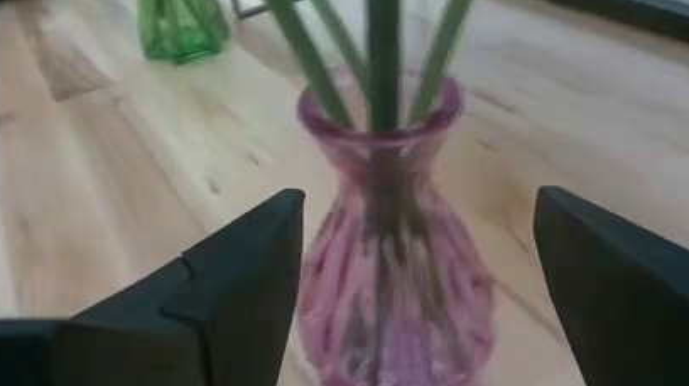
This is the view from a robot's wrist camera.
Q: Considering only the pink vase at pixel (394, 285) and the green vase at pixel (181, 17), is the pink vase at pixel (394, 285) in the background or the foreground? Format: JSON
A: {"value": "the foreground"}
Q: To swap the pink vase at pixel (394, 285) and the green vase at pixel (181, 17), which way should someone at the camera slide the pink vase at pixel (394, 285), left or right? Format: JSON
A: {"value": "left"}
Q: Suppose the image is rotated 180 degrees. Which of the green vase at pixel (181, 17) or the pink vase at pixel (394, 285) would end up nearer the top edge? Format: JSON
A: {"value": "the pink vase"}
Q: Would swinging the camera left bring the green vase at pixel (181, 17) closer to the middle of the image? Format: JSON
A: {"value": "yes"}
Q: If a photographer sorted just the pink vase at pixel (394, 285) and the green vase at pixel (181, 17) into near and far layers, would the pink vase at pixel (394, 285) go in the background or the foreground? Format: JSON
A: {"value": "the foreground"}
